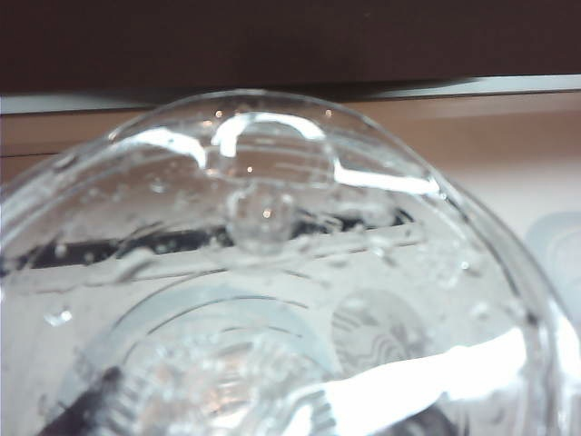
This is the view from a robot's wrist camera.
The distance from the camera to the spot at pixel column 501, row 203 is 25.8 cm.
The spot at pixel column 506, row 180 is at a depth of 27.8 cm.
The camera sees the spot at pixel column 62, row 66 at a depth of 26.0 cm.
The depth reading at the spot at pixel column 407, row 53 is 31.3 cm.
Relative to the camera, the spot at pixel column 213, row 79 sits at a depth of 29.0 cm.
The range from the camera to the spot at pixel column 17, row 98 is 27.3 cm.
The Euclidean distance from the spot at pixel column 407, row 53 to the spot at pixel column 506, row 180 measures 12.0 cm.
